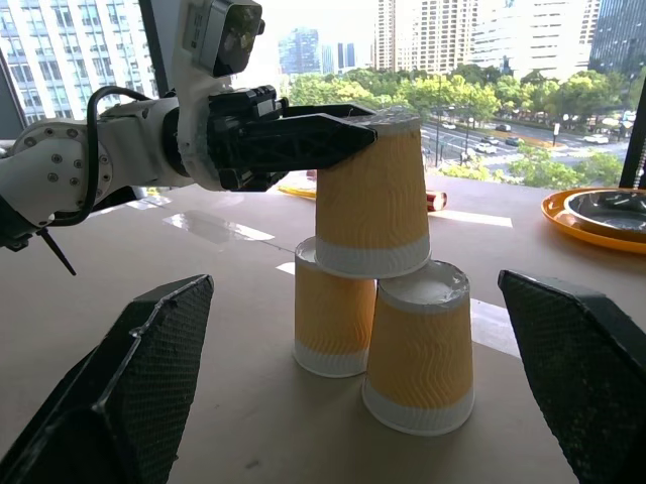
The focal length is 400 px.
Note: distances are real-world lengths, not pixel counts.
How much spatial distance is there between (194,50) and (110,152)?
9.4cm

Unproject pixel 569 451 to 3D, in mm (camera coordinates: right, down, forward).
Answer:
(46, 38, 74)

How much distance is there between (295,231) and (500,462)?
1.251ft

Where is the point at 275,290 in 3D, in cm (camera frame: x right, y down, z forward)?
(-4.2, 4.7, 40.4)

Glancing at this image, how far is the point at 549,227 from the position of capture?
1.654 ft

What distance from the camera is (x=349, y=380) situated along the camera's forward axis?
0.288 meters

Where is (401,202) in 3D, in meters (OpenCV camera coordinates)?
(0.046, -0.023, 0.222)

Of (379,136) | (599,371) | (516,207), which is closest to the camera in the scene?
(599,371)

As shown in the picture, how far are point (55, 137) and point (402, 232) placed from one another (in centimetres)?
22.7

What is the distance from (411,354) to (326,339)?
0.073 metres

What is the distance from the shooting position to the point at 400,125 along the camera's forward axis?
20.9cm

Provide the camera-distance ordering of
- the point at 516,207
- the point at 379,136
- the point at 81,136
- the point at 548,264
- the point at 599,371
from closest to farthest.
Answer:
the point at 599,371
the point at 379,136
the point at 81,136
the point at 548,264
the point at 516,207

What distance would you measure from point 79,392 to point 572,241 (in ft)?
1.723

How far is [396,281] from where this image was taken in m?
0.240

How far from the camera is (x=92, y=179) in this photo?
26.0 cm

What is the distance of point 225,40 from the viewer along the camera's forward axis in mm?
229

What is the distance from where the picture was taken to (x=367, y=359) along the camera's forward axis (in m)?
0.291

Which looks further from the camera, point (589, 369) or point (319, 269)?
point (319, 269)

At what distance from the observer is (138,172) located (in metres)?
0.277

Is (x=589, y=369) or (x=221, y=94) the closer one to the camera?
(x=589, y=369)

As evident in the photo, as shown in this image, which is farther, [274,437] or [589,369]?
[274,437]

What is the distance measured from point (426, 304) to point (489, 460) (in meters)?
0.094

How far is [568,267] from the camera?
1.344 feet
